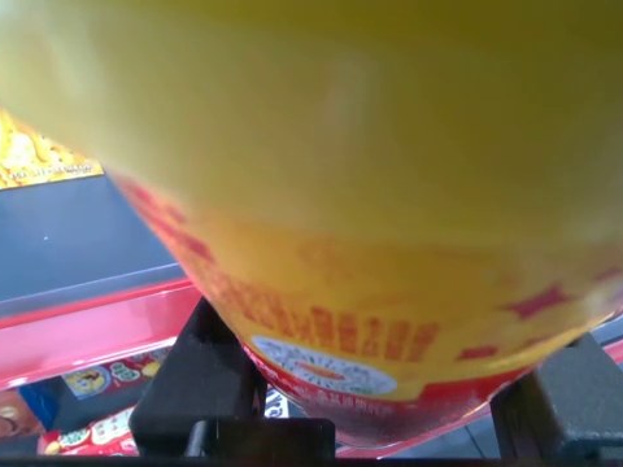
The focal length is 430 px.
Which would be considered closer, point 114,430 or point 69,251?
point 69,251

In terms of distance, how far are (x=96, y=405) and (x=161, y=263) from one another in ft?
1.16

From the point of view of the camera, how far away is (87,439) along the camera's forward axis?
483 millimetres

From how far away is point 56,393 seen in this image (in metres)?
0.50

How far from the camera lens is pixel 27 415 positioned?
0.48m

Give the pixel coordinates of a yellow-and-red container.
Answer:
[373, 195]

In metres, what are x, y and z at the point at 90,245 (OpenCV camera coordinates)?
(-0.136, 0.007, 0.269)

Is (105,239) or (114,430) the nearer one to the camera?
(105,239)

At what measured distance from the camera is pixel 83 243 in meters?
0.27

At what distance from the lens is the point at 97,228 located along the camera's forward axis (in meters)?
0.28

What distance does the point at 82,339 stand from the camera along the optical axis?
224 mm

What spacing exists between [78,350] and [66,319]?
0.02 m

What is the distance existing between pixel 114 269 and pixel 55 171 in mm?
102

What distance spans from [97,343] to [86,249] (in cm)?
6.7

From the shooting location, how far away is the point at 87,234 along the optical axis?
277 millimetres

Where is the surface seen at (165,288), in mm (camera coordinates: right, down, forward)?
(-77, 29, 231)

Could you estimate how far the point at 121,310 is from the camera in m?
0.22
